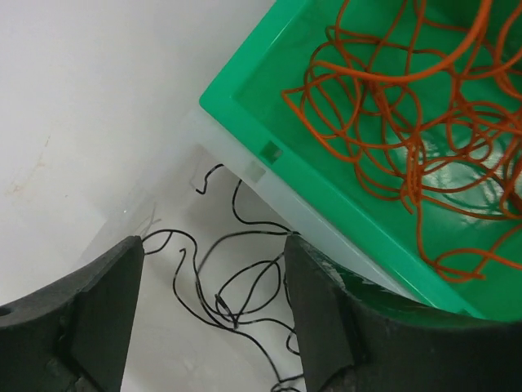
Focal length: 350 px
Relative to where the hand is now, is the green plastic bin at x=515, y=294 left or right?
right

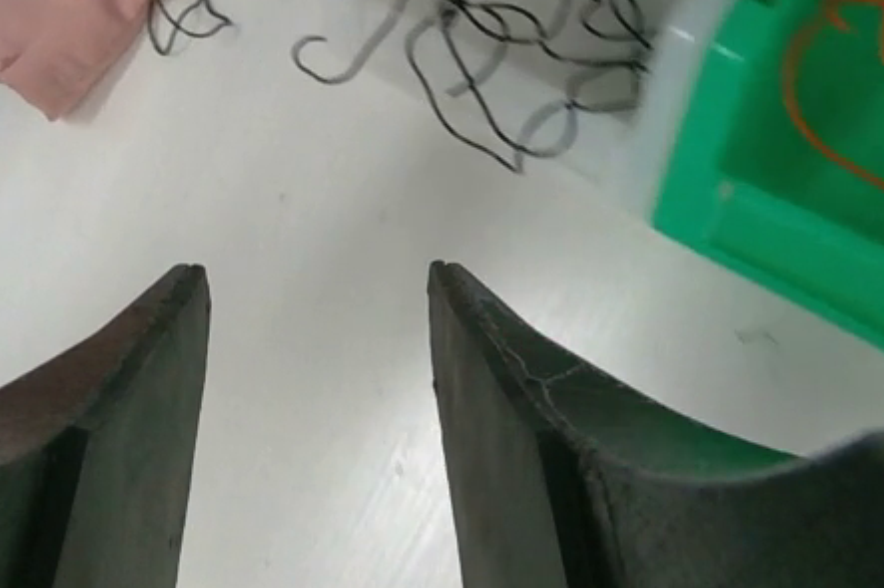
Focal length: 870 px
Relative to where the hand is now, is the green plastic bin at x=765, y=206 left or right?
right

